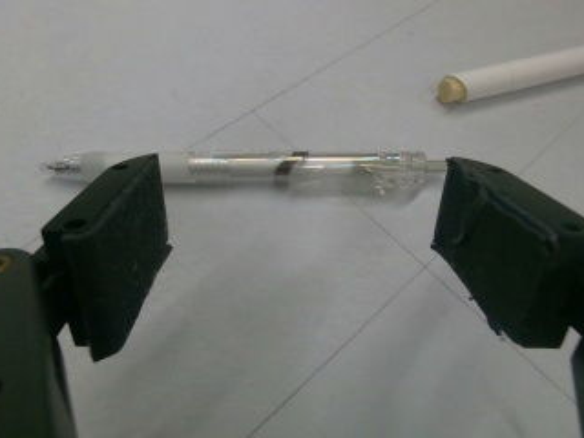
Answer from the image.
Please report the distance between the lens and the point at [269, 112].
The depth is 16.8 centimetres.
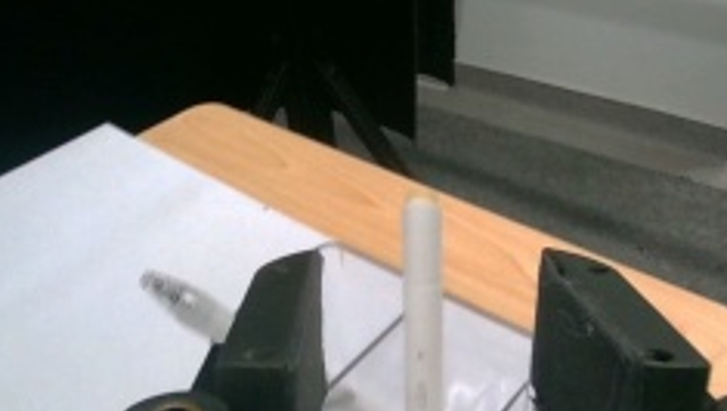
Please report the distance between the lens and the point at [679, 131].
The depth is 156.9 centimetres.
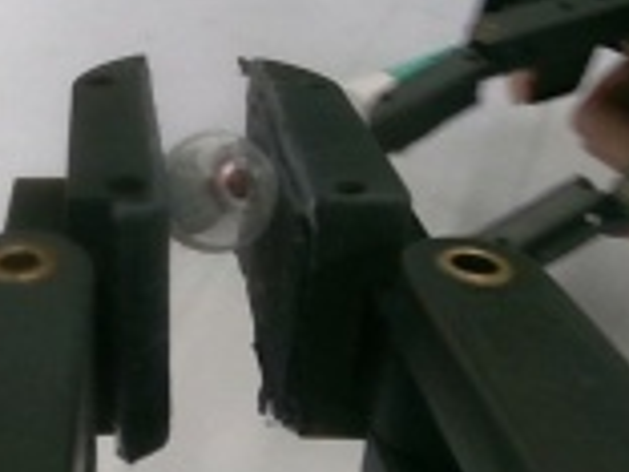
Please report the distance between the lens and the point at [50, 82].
The depth is 34.8 centimetres.
